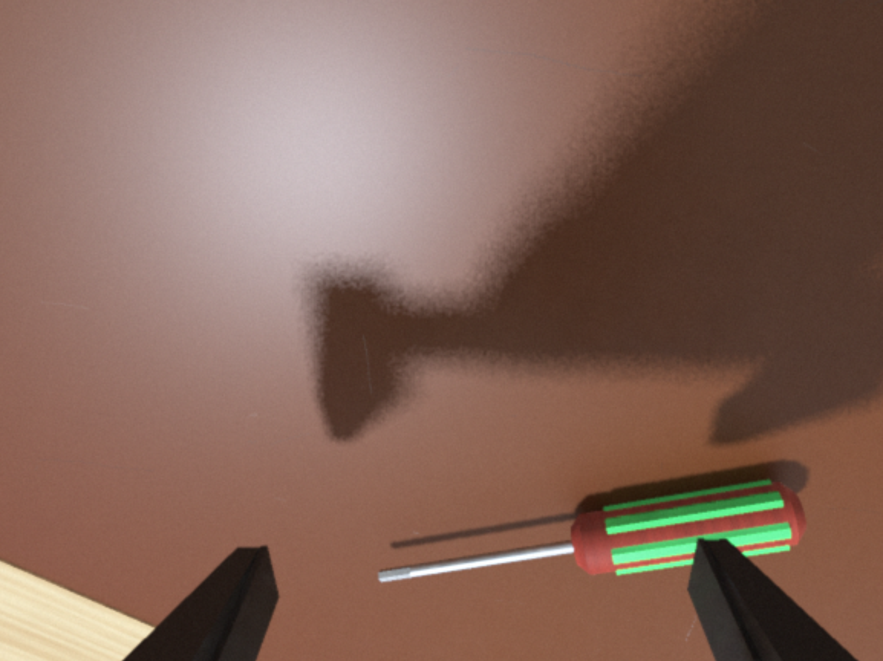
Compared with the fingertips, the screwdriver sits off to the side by 4.5 centimetres to the right.
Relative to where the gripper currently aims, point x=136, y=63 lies 5.8 centimetres to the left and 9.7 centimetres up.
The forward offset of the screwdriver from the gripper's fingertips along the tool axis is 2.3 centimetres.
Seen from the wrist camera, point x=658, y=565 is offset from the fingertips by 4.7 centimetres to the right.
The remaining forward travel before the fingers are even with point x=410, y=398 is 3.1 centimetres.
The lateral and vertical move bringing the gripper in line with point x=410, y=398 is 1.7 centimetres to the left and 2.4 centimetres up.
